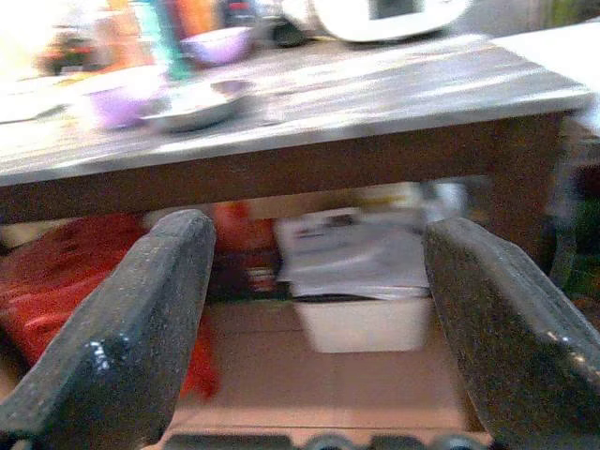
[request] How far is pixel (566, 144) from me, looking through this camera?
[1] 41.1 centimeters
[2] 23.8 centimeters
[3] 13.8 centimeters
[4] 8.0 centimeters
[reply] [1]
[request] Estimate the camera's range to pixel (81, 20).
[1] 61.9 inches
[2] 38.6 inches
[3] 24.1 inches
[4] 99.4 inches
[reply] [2]
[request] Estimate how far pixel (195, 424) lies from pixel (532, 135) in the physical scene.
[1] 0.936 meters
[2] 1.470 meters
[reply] [1]
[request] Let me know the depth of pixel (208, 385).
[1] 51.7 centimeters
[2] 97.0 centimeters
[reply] [2]
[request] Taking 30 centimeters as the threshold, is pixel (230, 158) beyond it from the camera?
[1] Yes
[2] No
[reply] [1]
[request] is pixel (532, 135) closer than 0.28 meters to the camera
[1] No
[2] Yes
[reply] [1]
